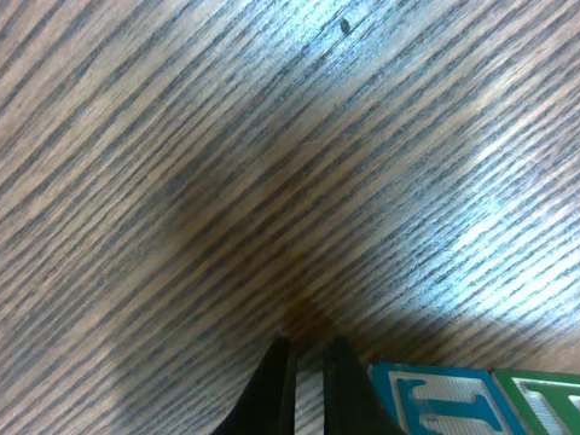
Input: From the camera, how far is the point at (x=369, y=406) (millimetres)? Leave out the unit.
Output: 62
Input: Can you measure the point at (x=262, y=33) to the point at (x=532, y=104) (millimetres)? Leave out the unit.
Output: 58
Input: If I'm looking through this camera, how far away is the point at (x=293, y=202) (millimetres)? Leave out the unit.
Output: 89
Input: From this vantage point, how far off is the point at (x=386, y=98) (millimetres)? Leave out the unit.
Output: 82
